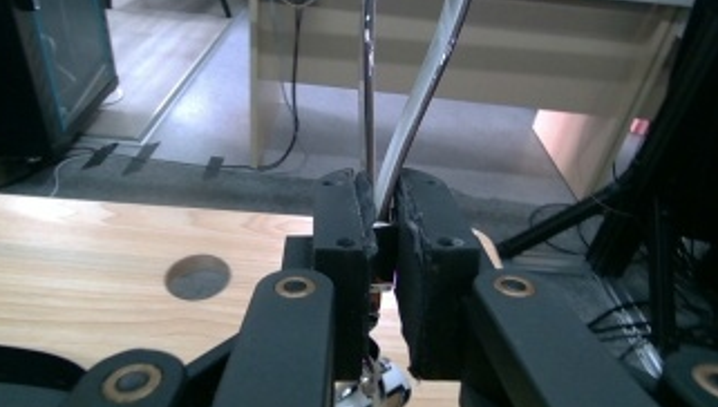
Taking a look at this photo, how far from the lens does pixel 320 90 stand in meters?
2.284

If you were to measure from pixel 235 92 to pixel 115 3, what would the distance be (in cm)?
157.4

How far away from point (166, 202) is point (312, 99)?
939 mm

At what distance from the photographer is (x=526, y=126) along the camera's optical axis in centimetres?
221.0

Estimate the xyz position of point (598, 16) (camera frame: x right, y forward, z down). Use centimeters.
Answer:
(68.3, 139.6, -53.5)

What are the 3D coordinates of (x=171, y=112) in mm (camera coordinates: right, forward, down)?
(-771, 1944, -372)

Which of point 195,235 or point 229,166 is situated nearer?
point 195,235

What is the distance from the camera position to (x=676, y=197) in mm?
1220

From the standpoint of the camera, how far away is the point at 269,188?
160.6 cm

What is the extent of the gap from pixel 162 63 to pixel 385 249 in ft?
8.338

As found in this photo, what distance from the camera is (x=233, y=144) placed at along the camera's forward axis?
181.2 cm

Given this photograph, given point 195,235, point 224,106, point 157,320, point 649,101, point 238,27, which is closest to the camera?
point 157,320

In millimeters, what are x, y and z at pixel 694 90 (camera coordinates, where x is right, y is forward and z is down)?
(716, 1057, -242)

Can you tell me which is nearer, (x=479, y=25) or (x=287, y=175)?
(x=479, y=25)

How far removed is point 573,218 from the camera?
52.89 inches

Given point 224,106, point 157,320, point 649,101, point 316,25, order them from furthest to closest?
point 224,106, point 649,101, point 316,25, point 157,320

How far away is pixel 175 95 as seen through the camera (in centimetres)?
208.4

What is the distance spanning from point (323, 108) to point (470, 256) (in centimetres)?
210.2

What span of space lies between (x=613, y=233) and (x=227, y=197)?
3.739 feet

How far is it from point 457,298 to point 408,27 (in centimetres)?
143.0

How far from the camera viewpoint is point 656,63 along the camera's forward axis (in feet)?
4.660

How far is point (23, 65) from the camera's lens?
127.9 centimetres
